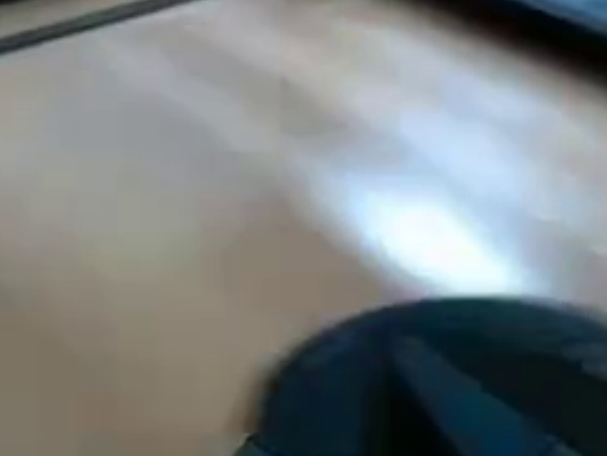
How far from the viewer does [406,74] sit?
1.099ft

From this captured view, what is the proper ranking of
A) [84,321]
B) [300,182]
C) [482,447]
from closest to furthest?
[482,447], [84,321], [300,182]

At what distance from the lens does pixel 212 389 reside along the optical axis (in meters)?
0.188

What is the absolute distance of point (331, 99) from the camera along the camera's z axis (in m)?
0.312

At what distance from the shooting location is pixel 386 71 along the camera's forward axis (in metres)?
0.334

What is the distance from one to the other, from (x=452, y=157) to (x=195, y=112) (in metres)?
0.093

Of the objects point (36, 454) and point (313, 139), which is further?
point (313, 139)

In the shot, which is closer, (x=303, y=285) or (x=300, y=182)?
(x=303, y=285)

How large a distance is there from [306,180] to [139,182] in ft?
0.172

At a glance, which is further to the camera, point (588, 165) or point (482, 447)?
point (588, 165)

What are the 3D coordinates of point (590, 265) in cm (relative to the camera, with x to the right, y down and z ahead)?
(8.3, 1.1, 23.5)

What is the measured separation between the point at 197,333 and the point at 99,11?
210mm

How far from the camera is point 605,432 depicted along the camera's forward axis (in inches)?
5.55

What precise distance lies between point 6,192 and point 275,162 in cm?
8.4

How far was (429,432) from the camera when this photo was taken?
78 mm

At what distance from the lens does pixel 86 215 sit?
9.49 inches

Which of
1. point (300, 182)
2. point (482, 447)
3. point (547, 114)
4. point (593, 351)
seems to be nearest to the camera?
point (482, 447)

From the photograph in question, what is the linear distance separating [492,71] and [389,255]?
0.461 ft

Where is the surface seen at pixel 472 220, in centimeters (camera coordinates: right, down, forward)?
(5.2, -0.2, 25.1)

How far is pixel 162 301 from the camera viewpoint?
21.2cm

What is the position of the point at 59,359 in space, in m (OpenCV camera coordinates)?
(-0.057, 0.031, 0.193)

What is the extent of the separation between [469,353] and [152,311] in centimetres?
9.0

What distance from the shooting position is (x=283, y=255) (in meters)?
0.232
